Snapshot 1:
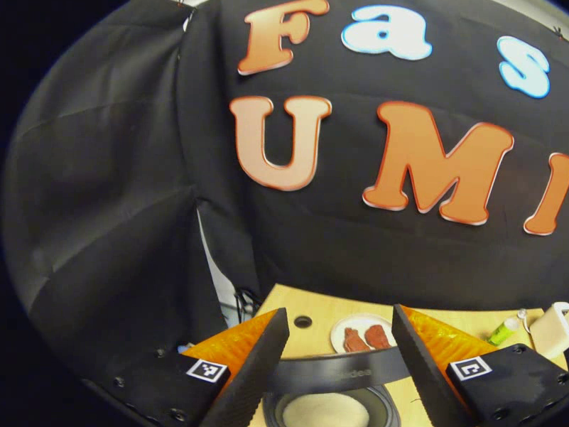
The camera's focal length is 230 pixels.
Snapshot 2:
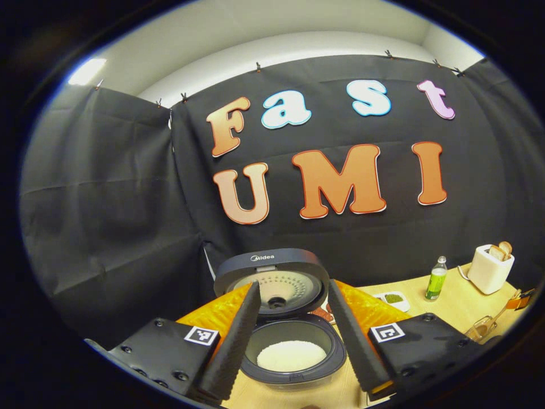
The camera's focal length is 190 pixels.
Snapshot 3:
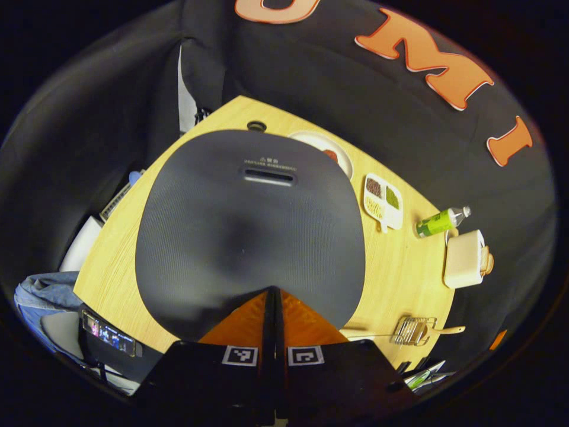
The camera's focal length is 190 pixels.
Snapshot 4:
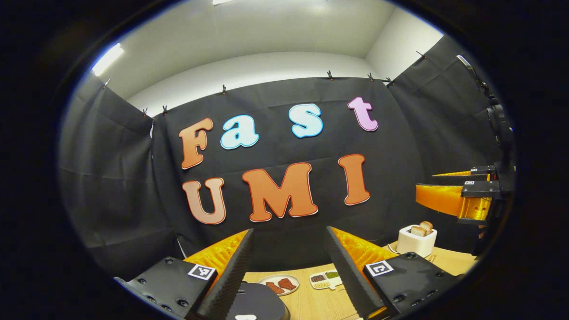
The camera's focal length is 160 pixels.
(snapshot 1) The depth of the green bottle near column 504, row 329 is 31.5 cm.
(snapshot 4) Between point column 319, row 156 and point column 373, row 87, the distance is 74.2 cm.
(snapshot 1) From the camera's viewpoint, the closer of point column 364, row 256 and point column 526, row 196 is point column 526, row 196.
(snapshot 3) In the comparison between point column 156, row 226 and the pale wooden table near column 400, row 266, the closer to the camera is point column 156, row 226.
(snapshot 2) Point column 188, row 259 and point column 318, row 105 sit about 115.1 cm from each other.
